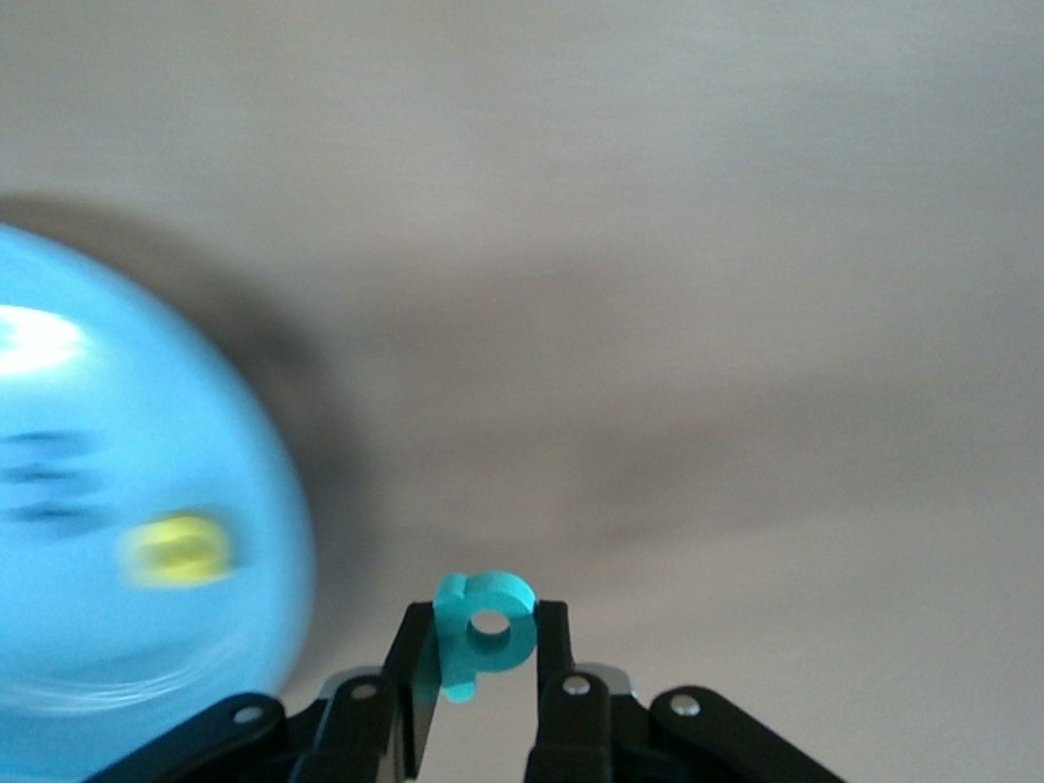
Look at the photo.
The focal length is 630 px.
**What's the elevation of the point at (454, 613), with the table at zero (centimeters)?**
About 7.1 centimeters.

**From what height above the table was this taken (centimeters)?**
About 19.2 centimeters.

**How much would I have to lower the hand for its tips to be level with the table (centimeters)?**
About 5.6 centimeters.

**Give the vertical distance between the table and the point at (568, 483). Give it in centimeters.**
About 0.0 centimeters.

